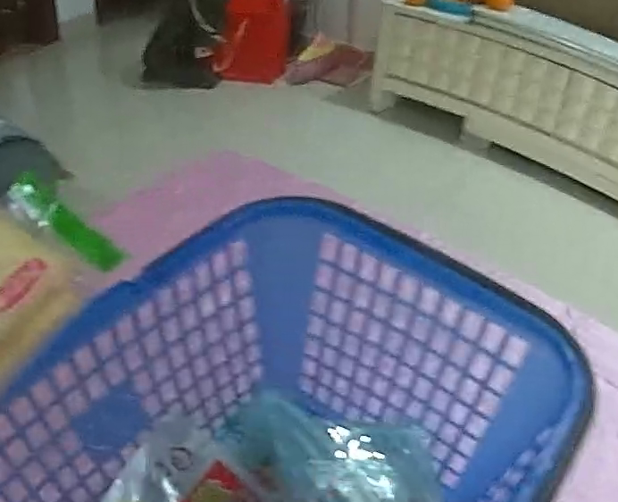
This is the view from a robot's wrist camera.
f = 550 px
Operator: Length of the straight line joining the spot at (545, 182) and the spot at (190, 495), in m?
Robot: 1.42
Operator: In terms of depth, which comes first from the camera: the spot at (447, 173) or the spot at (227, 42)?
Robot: spot at (447, 173)
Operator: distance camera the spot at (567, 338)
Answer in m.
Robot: 0.20
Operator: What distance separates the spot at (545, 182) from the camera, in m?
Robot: 1.42
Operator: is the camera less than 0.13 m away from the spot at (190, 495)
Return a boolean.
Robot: False
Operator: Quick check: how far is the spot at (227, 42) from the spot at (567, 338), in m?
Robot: 1.77
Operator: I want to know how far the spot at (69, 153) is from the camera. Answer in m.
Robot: 1.51
